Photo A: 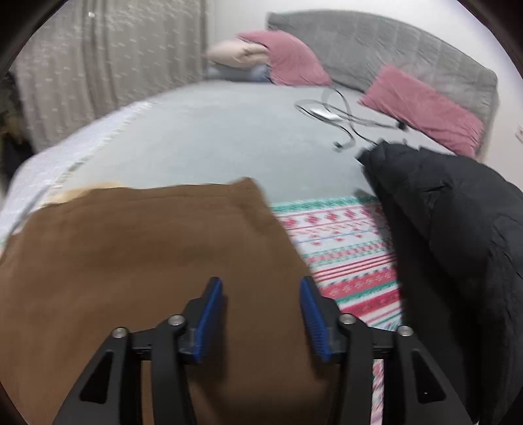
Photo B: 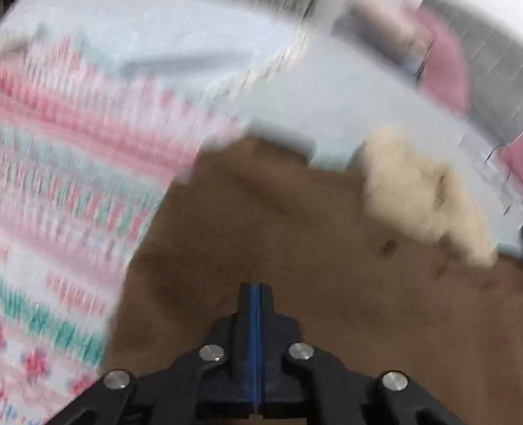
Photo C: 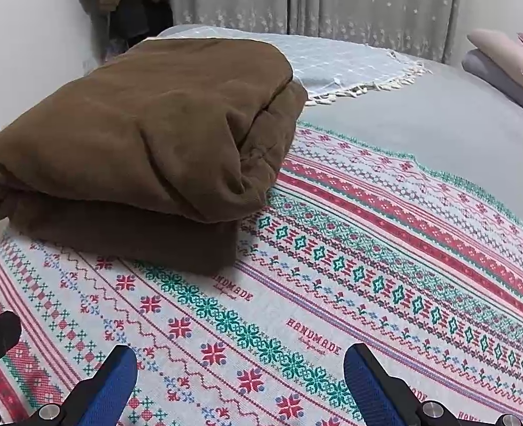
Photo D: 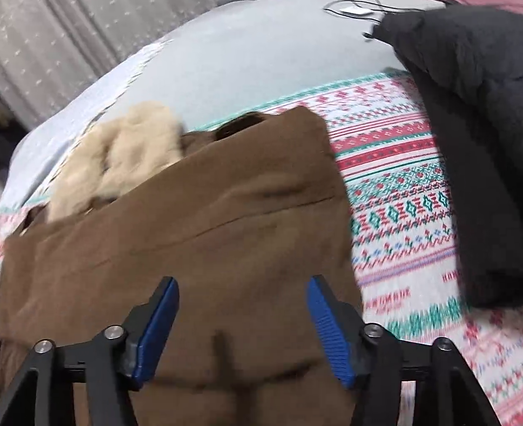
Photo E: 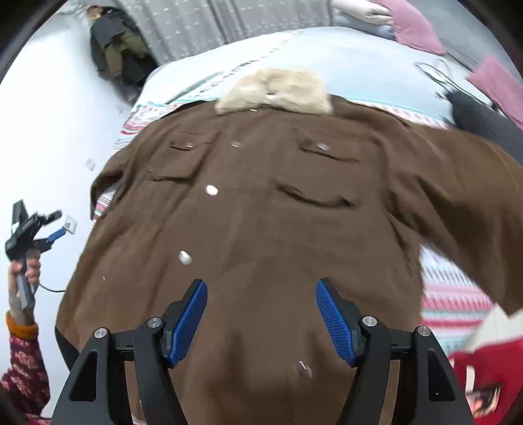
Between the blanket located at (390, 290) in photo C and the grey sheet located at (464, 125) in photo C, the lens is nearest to the blanket.
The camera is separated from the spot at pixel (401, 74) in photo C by 74.6 centimetres.
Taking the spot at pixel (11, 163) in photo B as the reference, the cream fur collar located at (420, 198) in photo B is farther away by 12.3 centimetres.
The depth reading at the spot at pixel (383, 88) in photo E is 34.9 centimetres.
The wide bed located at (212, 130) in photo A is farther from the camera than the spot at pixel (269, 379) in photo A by 34.6 centimetres.
